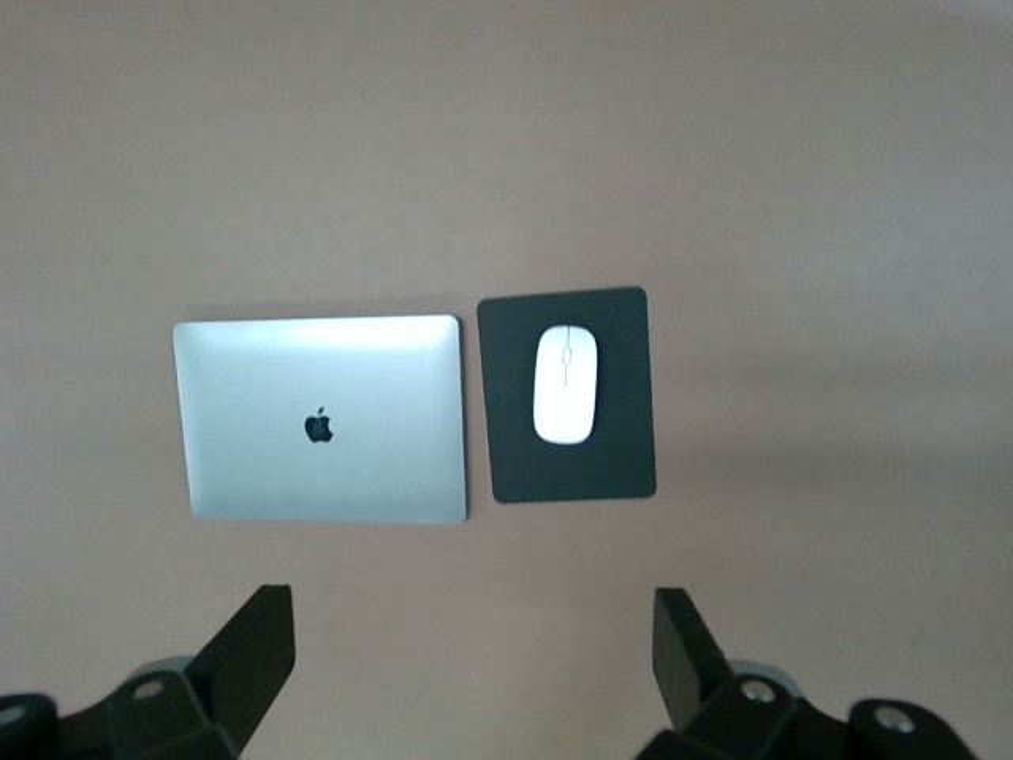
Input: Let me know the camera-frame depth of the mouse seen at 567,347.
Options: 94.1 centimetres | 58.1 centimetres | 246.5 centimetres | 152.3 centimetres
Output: 58.1 centimetres
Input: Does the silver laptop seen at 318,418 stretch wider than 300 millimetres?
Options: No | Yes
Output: No
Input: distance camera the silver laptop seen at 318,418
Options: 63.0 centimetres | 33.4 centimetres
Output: 63.0 centimetres
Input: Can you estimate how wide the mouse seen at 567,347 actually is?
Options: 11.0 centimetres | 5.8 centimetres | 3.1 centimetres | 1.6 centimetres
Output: 5.8 centimetres
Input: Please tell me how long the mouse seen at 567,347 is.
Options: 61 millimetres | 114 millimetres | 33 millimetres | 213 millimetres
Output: 114 millimetres
